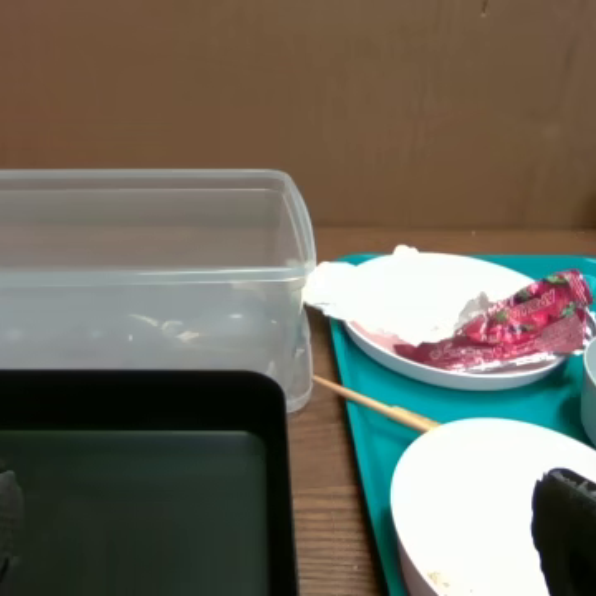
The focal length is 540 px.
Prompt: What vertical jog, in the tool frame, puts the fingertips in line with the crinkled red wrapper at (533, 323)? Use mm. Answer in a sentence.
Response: It's 105 mm down in the gripper's frame.

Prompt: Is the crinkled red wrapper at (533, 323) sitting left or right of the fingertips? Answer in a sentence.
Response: I'd say right.

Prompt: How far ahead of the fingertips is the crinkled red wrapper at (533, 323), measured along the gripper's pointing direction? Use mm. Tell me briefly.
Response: 254 mm or so.

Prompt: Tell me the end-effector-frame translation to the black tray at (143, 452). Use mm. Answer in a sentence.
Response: Move 80 mm left, 148 mm down and 173 mm forward.

